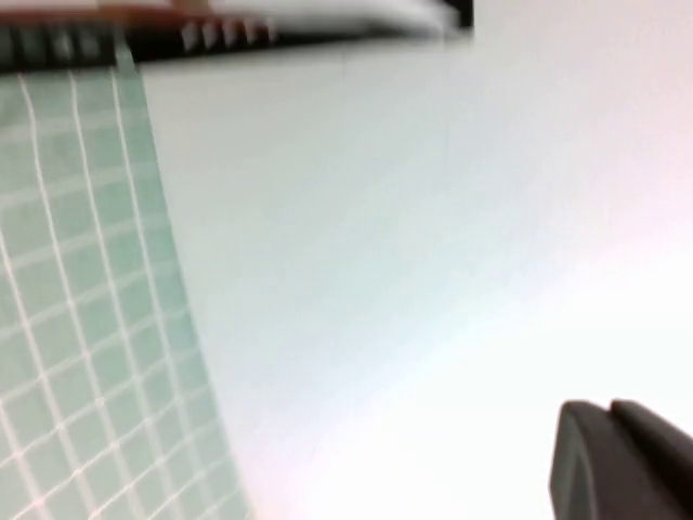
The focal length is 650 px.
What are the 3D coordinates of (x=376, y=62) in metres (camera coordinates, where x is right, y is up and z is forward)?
(0.025, 0.135, 0.429)

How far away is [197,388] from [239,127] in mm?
285

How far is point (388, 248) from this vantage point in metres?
0.461

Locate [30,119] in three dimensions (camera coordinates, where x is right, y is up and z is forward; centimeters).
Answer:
(-22.0, 10.7, 47.4)

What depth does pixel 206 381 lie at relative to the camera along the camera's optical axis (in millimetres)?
673

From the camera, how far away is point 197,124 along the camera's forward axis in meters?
0.534

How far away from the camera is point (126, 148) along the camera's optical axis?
55.1 centimetres

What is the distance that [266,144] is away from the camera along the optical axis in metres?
0.500

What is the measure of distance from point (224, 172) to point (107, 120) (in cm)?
10.3

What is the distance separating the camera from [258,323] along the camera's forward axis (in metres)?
0.564

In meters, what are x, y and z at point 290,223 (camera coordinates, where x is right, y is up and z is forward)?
(-0.036, 0.034, 0.507)

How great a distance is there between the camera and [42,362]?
50.8 centimetres

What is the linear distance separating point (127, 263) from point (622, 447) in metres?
0.525

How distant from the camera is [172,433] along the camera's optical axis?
25.24 inches

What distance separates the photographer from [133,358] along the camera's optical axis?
587mm

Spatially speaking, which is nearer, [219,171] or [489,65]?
[489,65]

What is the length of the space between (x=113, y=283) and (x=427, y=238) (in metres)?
0.278

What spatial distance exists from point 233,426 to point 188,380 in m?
0.064

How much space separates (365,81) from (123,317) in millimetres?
296
